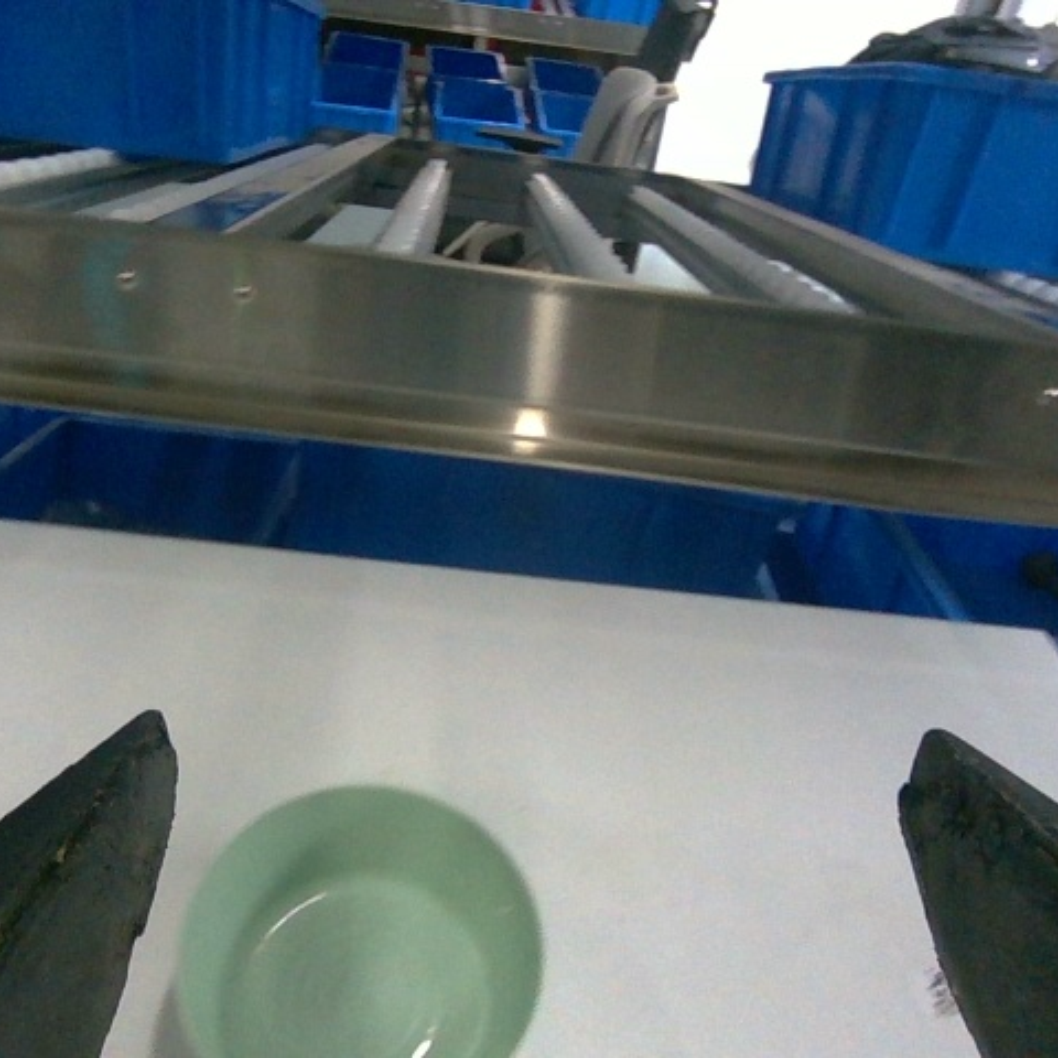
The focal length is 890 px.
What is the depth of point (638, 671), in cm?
48.2
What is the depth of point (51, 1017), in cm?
7.6
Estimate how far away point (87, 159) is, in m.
0.805
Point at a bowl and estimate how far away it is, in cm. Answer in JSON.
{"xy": [358, 931], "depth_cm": 33.8}
